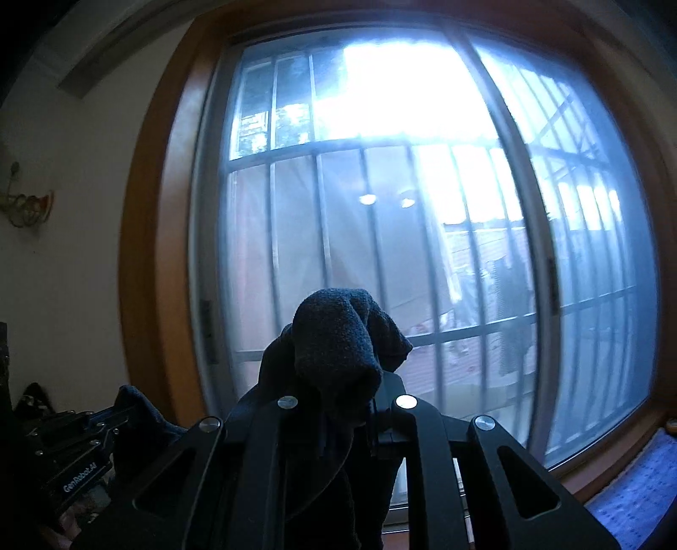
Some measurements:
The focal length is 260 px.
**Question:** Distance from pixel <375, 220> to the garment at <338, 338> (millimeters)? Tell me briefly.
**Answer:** It's about 487 millimetres.

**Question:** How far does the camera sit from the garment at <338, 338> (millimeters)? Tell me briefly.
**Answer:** 83 millimetres or so.

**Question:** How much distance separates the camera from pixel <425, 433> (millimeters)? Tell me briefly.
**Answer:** About 60 millimetres from the camera.

